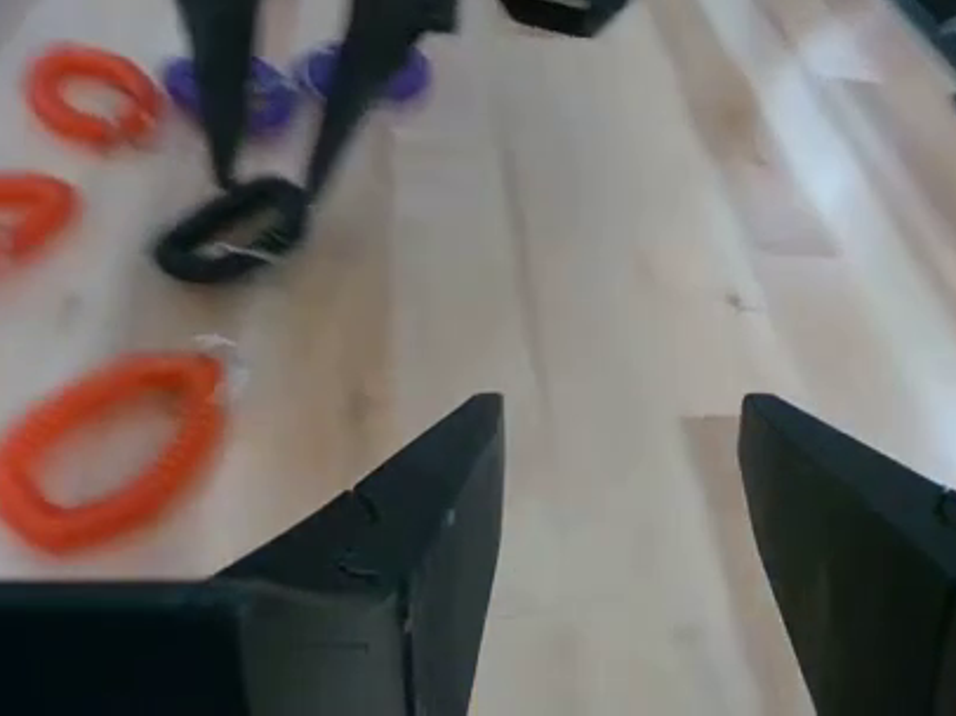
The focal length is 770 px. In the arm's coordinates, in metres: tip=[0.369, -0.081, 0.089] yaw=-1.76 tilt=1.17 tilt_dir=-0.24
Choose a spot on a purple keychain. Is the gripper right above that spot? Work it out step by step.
Purple keychain: at (274, 95)
Spot straight below the gripper: (552, 699)
Offset right in the picture ≈ -0.120 m
Offset up in the picture ≈ 0.218 m
Picture right, in the arm's axes = (cos(yaw), sin(yaw)) = (cos(-1.76), sin(-1.76)) = (-0.188, -0.982)
Picture up, in the arm's axes = (-sin(yaw), cos(yaw)) = (0.982, -0.188)
Move = offset right * picture right + offset up * picture up = -0.120 * (-0.188, -0.982) + 0.218 * (0.982, -0.188) = (0.237, 0.077) m
Goal = tip + move = (0.369, -0.081) + (0.237, 0.077) = (0.606, -0.004) m
Distance to move = sqrt(0.237^2 + 0.077^2) = 0.249 m
Lined up (within 0.02 m)? 0.249 >= 0.02, so no
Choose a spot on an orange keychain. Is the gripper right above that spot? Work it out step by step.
Orange keychain: at (69, 64)
Spot straight below the gripper: (552, 699)
Offset right in the picture ≈ -0.199 m
Offset up in the picture ≈ 0.216 m
Picture right, in the arm's axes = (cos(yaw), sin(yaw)) = (cos(-1.76), sin(-1.76)) = (-0.188, -0.982)
Picture up, in the arm's axes = (-sin(yaw), cos(yaw)) = (0.982, -0.188)
Move = offset right * picture right + offset up * picture up = -0.199 * (-0.188, -0.982) + 0.216 * (0.982, -0.188) = (0.250, 0.155) m
Goal = tip + move = (0.369, -0.081) + (0.250, 0.155) = (0.619, 0.074) m
Distance to move = sqrt(0.250^2 + 0.155^2) = 0.294 m
Lined up (within 0.02 m)? 0.294 >= 0.02, so no
